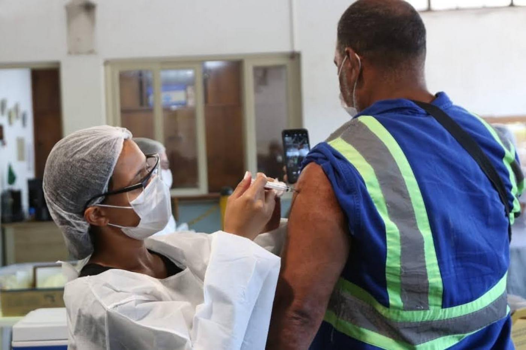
What's the camera's distance to the syringe @ (277, 186)? Tell me briefly.
Answer: Its depth is about 1.6 metres.
Is the distance from the camera to the white face mask @ (148, 210) smaller than the distance from the camera to the surface at (492, 282)?
Answer: nope
What's the z-distance of the surface at (308, 216) from the camera? Tell me briefly.
Answer: Estimated at 1.4 metres.
